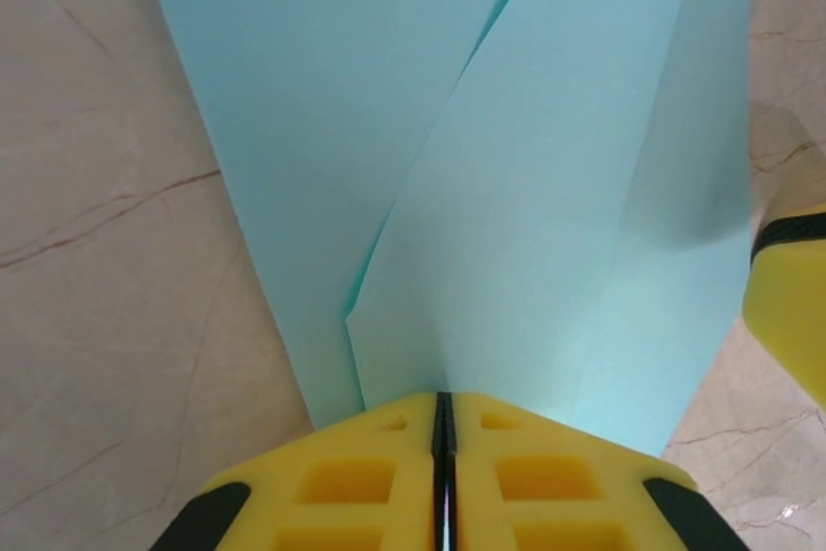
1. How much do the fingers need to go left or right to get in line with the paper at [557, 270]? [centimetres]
Right 1.9 centimetres
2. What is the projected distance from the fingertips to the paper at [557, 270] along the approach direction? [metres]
0.013 metres
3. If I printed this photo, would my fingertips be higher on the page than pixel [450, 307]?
No
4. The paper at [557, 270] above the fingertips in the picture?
Yes
